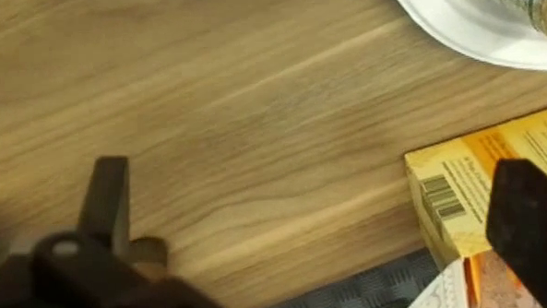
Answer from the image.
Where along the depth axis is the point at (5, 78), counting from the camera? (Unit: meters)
0.333
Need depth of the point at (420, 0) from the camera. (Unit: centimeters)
32.6
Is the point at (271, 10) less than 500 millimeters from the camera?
yes
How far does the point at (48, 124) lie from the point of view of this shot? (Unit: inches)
14.0
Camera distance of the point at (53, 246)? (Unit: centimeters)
11.2
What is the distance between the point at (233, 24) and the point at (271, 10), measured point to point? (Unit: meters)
0.020
